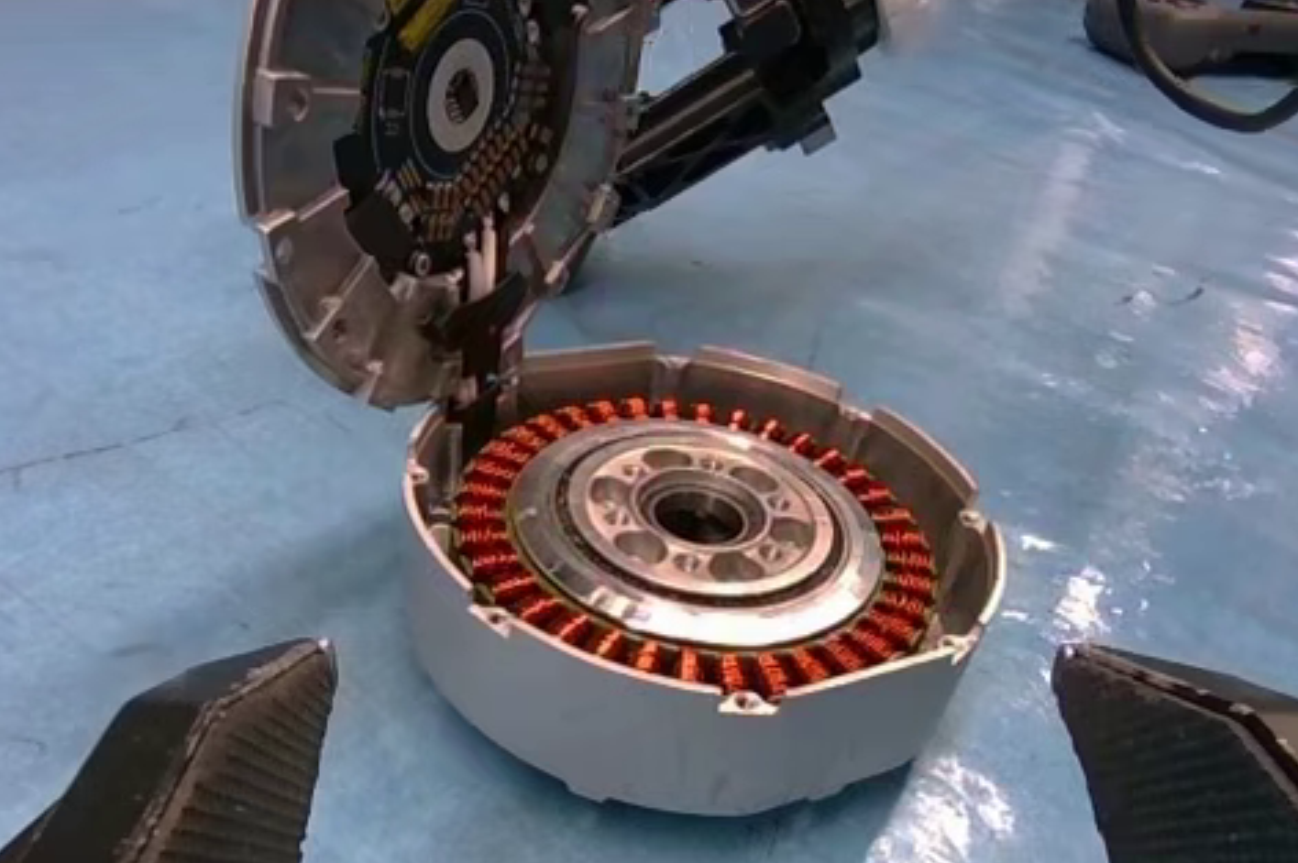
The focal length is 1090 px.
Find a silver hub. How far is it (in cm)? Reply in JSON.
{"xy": [625, 515], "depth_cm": 16.9}
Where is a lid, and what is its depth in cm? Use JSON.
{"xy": [435, 81], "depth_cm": 14.9}
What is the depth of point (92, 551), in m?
0.19
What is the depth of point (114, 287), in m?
0.26
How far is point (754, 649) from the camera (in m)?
0.15
